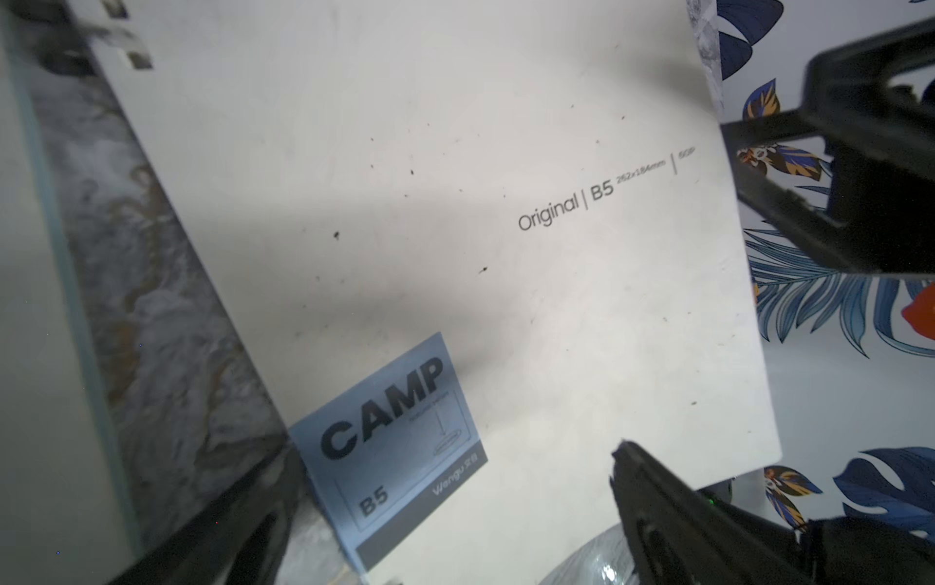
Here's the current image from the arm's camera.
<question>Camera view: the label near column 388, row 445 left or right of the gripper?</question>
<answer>left</answer>
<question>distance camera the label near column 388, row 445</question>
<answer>11.4cm</answer>
